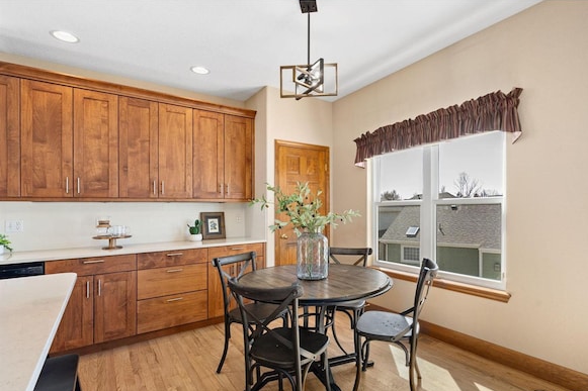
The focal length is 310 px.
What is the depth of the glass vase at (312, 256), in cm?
227.9
